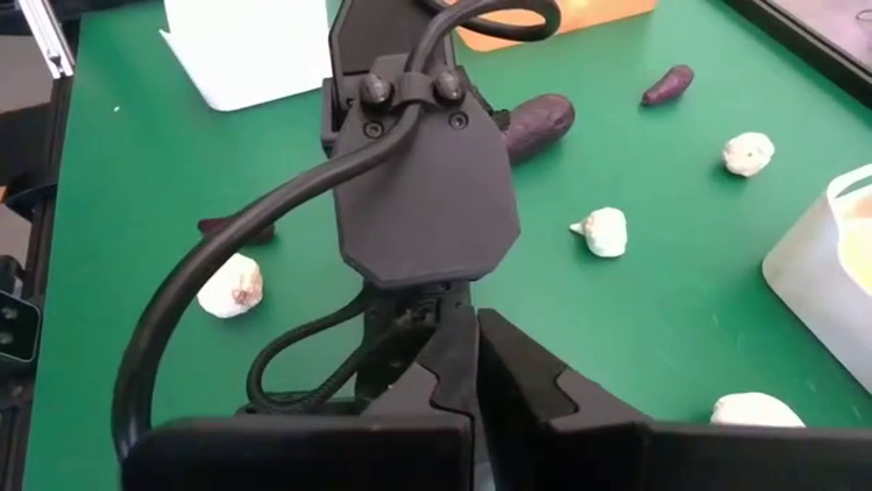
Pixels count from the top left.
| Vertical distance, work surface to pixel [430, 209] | 6.7 in |
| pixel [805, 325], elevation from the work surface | 0.0 in |
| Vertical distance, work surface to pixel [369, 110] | 7.3 in |
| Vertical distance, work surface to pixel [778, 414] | 1.3 in |
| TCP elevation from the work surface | 7.1 in |
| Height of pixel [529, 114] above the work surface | 1.5 in |
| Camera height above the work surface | 11.1 in |
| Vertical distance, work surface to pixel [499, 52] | 0.0 in |
